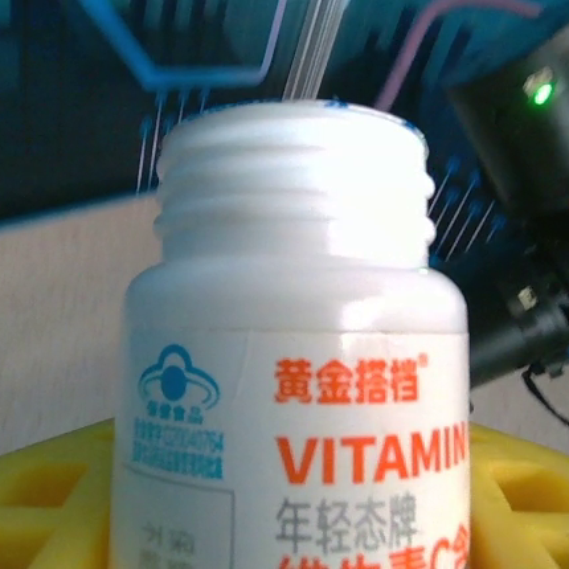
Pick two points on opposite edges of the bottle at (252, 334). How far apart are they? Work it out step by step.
Real size ≈ 4.1 cm
Edges: (125, 334), (466, 334)
Apparent size = 466 - 125 = 341 px
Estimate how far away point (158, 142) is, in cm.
69.0
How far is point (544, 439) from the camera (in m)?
0.503
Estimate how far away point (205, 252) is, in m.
0.059
